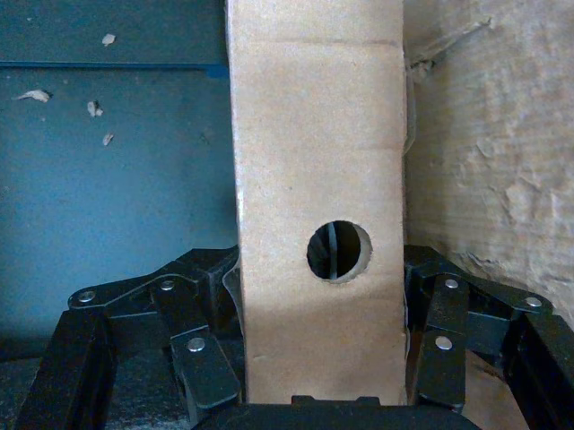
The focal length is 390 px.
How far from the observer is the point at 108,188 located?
0.922 ft

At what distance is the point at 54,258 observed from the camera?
27.9 cm

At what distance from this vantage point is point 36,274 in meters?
0.278

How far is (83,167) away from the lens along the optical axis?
27.7 cm

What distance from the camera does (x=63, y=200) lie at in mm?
277

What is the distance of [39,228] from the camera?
0.276m

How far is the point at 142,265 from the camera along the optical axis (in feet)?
0.941

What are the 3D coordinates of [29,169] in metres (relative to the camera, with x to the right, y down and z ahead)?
(-0.178, -0.031, 0.272)

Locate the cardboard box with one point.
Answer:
(319, 180)

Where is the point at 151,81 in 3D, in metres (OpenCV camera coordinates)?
(-0.097, -0.095, 0.280)

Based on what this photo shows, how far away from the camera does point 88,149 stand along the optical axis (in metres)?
0.276
